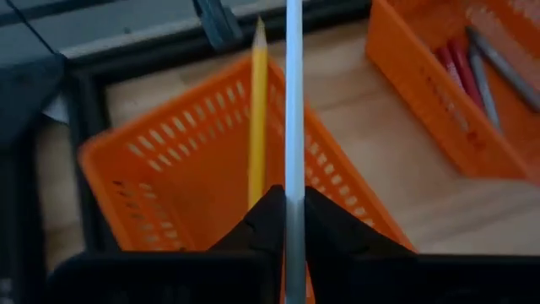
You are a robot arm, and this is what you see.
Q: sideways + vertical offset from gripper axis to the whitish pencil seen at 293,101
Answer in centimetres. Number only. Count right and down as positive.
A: [-0.2, -3.9]
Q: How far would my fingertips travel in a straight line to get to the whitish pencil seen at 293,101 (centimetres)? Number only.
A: 4.0
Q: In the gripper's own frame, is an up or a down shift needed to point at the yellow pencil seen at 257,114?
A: up
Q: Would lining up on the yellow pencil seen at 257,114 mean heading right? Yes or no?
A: No
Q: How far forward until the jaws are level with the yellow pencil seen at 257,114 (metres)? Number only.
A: 0.049
